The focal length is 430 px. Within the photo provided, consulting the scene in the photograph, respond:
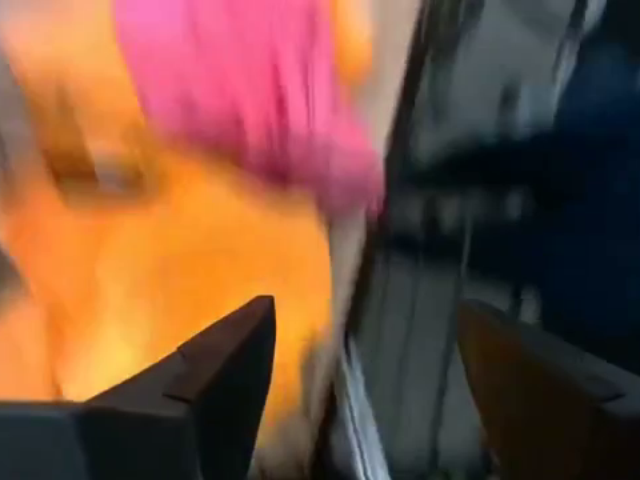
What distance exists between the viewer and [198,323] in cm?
24.5

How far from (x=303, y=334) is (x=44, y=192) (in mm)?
167

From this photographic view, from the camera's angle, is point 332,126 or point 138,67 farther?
point 332,126

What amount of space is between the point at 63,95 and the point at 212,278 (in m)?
0.134

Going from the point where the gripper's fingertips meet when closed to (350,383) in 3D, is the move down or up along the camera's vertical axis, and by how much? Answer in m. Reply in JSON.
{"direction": "down", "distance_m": 0.101}

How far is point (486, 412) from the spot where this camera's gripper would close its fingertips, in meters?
0.034

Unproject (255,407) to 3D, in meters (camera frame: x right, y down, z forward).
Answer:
(-0.013, 0.034, 0.088)

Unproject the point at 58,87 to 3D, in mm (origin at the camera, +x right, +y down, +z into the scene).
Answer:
(-147, -86, 245)

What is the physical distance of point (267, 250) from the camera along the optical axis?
9.95 inches

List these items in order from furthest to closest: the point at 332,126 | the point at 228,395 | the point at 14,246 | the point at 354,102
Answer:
the point at 354,102 → the point at 332,126 → the point at 14,246 → the point at 228,395

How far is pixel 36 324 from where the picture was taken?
9.26 inches

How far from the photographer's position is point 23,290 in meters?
0.260

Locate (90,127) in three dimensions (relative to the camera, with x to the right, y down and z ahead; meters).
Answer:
(-0.136, -0.067, 0.258)

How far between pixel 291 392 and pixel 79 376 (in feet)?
0.377

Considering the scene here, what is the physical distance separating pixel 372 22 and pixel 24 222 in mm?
301

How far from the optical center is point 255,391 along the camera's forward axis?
0.087 metres

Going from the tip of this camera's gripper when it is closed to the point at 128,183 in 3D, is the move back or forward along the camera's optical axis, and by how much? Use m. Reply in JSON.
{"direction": "forward", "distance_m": 0.158}

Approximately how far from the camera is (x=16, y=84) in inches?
9.83

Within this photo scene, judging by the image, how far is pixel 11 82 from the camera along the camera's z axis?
24.8 centimetres

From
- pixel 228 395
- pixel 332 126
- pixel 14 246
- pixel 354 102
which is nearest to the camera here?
pixel 228 395

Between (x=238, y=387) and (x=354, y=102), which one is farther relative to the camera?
(x=354, y=102)

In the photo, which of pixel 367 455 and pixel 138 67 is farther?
pixel 367 455

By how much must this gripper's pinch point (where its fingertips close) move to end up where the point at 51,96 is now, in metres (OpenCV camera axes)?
(-0.164, -0.101, 0.137)

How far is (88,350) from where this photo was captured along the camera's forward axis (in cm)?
23.1

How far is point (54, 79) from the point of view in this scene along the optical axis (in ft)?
0.799

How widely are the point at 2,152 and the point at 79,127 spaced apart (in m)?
0.044

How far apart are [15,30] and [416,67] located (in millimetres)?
303
